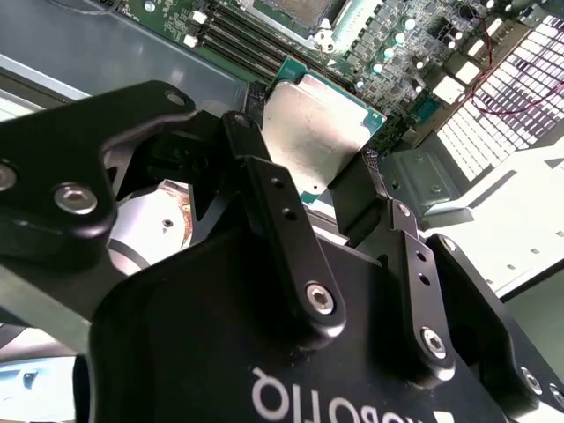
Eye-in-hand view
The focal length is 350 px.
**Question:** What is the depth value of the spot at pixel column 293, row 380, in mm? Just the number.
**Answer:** 63

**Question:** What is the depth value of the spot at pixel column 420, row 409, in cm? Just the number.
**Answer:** 7.1

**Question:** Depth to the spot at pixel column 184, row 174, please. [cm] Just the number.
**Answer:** 11.3

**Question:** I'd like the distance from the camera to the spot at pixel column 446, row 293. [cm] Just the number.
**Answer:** 11.7

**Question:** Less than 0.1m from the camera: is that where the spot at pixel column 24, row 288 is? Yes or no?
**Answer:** Yes

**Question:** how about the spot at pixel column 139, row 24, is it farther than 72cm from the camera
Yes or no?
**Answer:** No

